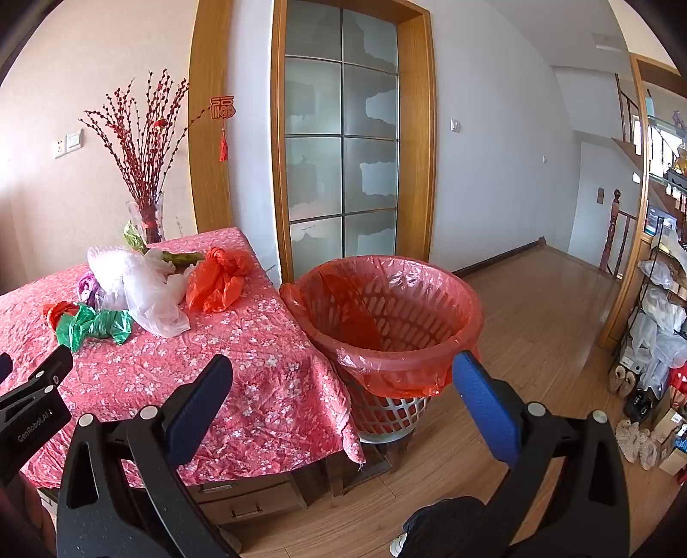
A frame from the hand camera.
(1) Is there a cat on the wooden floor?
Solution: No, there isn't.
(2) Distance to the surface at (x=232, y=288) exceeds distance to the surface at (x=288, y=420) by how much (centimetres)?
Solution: 5.4 cm.
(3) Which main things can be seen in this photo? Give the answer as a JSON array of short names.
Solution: ["table with patterned cloth", "plastic bags", "vase with red-budded branches", "lined basket", "glass-paneled door", "red hanging ornament", "shoes", "shelf rack", "staircase", "grippers"]
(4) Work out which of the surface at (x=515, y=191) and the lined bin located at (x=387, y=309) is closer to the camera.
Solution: The lined bin located at (x=387, y=309).
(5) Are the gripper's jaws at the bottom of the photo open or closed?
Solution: The gripper's jaws are open.
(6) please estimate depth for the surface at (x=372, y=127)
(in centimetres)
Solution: 153.7 cm.
